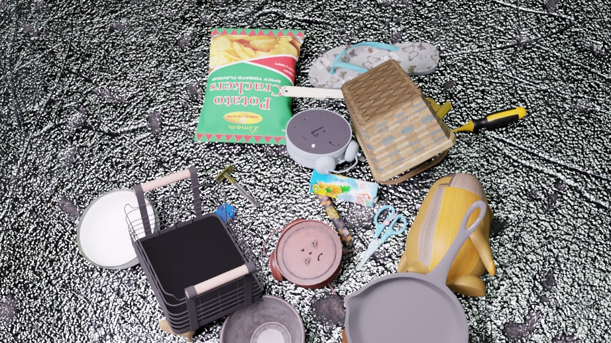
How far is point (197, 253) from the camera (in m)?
0.94
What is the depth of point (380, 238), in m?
1.10
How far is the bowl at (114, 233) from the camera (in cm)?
114.6
